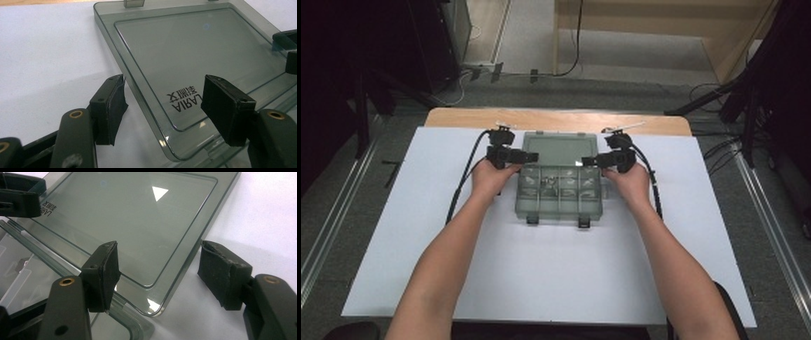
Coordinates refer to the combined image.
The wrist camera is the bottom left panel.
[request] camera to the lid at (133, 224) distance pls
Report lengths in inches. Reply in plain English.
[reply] The estimated depth of the lid at (133, 224) from the camera is 5.5 inches.
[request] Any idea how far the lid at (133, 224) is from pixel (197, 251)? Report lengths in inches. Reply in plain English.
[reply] The vector from the lid at (133, 224) to pixel (197, 251) has a length of 2.4 inches.
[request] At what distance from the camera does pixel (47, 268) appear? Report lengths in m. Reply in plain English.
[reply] From where the picture was taken, pixel (47, 268) is about 0.124 meters away.
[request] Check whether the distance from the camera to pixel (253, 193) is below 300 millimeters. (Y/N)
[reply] Y.
